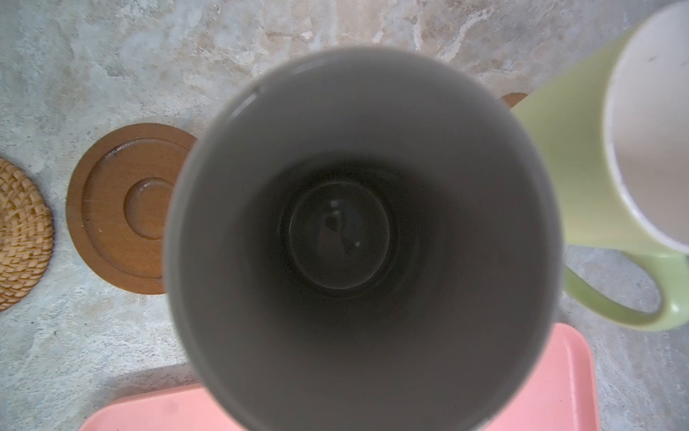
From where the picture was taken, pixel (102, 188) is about 0.17 meters away.
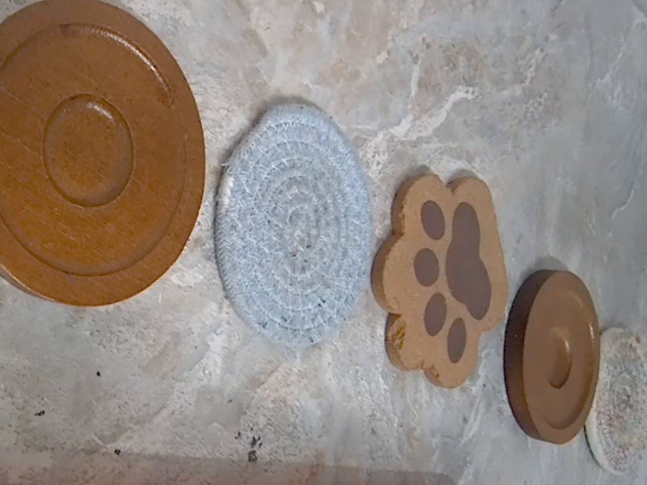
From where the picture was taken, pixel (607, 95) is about 0.61 meters away.
